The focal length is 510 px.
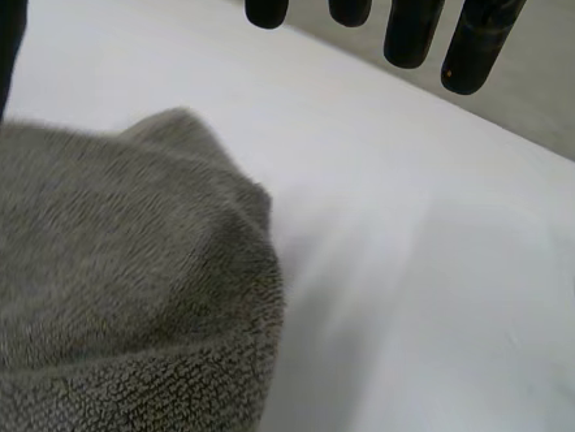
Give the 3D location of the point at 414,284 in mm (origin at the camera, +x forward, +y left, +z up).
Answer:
(317, -76, -41)

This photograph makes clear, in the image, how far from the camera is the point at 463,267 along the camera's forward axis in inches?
13.72

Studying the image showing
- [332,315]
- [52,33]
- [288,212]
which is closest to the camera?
[332,315]

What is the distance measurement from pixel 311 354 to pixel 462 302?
0.12 m

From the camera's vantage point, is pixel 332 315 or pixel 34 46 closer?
pixel 332 315

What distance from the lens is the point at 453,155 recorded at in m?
0.49

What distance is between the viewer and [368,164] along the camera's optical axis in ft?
1.38

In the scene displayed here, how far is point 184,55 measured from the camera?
1.545 feet

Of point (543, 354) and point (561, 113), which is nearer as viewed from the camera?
point (543, 354)

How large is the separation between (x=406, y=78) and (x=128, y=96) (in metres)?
0.37

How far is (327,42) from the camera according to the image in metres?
0.65

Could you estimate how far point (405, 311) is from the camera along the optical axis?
29.6cm

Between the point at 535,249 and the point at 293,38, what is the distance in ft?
1.23

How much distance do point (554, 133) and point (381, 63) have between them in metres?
0.21

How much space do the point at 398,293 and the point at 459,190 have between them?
0.17 m

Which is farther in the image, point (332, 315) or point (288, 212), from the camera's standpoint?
point (288, 212)

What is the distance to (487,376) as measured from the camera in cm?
27.7

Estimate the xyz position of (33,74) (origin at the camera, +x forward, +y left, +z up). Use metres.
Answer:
(0.359, 0.186, 0.103)

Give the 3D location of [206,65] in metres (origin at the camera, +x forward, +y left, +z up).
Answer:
(0.469, 0.076, 0.139)

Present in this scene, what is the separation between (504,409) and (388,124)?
0.30 m

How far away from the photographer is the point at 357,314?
281 mm

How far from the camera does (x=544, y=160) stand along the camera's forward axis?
1.873 feet

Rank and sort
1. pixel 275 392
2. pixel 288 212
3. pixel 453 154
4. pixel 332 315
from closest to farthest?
pixel 275 392 → pixel 332 315 → pixel 288 212 → pixel 453 154
